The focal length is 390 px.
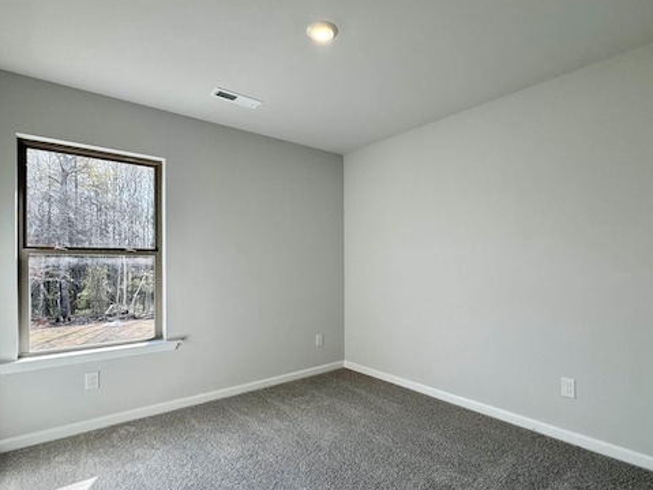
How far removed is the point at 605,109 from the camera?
94.2 inches

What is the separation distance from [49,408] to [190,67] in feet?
8.28

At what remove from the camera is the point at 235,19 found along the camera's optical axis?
2116mm

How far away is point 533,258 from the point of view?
2729mm

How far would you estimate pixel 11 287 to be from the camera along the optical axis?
2.68 meters

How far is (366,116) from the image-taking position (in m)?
3.40

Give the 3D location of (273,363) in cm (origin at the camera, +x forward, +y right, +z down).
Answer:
(387, -53, 121)

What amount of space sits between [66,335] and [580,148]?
3849 mm

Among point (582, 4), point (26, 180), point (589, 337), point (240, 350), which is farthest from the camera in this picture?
point (240, 350)

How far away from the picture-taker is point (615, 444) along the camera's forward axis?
88.9 inches

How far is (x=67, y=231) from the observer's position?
2962 mm

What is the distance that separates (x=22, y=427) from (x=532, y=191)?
391cm

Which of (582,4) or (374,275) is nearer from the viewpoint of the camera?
(582,4)

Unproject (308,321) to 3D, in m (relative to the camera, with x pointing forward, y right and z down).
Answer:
(4.15, -0.18, 0.84)

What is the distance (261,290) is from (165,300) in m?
0.88

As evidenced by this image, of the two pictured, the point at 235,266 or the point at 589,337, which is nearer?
the point at 589,337

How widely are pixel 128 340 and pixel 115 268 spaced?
594 mm

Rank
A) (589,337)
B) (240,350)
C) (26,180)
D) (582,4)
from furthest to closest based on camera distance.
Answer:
(240,350) → (26,180) → (589,337) → (582,4)

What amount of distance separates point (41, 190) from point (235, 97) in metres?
1.53

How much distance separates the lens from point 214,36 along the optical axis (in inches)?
89.3

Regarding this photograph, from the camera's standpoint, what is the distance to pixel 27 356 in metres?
2.74

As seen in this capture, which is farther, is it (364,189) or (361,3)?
(364,189)

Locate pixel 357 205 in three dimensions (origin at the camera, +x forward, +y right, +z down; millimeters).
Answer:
(4312, 364, -430)
